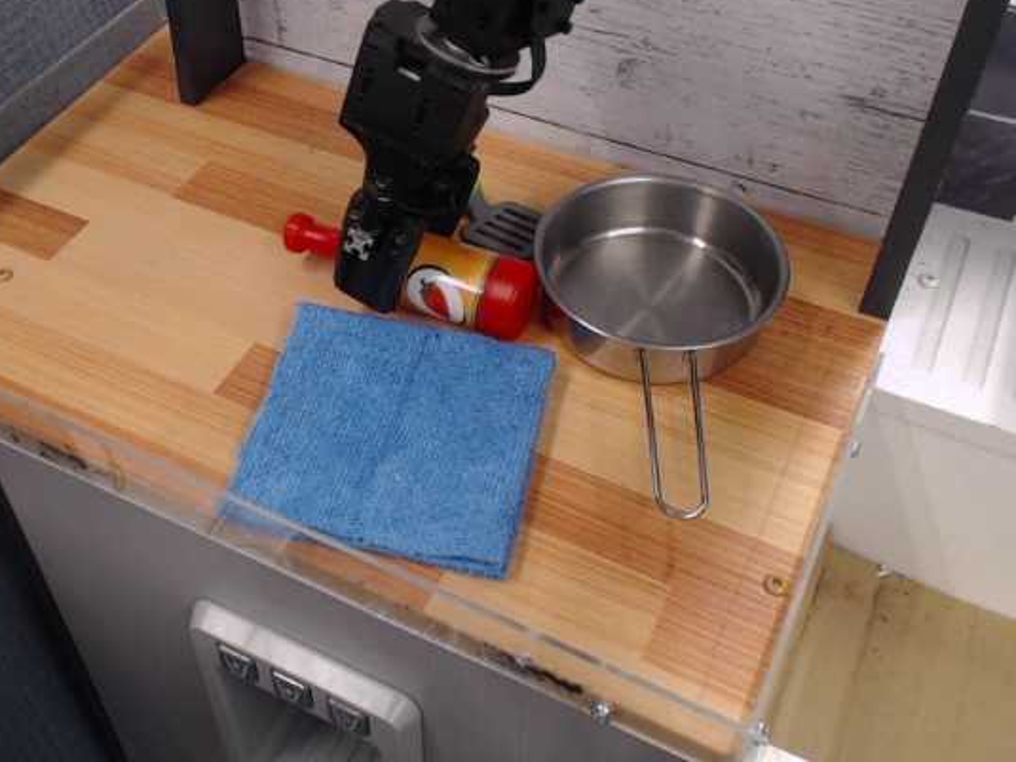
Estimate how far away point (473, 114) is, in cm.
43.4
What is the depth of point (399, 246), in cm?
43.1
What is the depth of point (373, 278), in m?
0.454
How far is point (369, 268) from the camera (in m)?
0.453
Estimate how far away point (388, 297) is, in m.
0.450
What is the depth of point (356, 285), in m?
0.459
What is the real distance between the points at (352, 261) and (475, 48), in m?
0.098
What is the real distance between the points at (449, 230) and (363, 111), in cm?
7.5
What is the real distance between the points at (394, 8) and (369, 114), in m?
0.040
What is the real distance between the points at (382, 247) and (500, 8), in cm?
9.8
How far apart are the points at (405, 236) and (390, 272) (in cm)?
1.8
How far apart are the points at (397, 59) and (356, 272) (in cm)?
8.6
